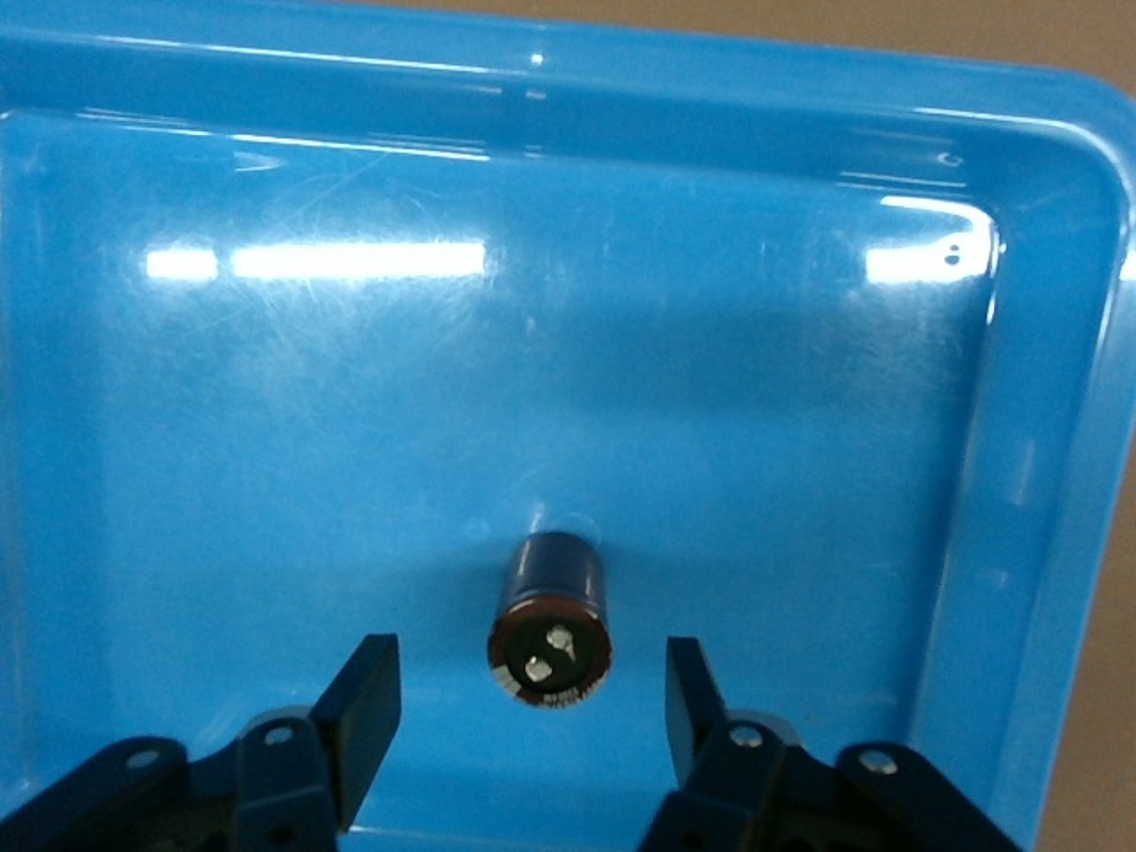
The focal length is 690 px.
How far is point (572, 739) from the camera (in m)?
0.220
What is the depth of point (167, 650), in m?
0.214
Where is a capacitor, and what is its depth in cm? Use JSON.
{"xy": [551, 623], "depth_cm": 16.0}
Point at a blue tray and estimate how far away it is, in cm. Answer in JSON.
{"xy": [1065, 531], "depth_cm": 17.9}
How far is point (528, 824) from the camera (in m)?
0.225
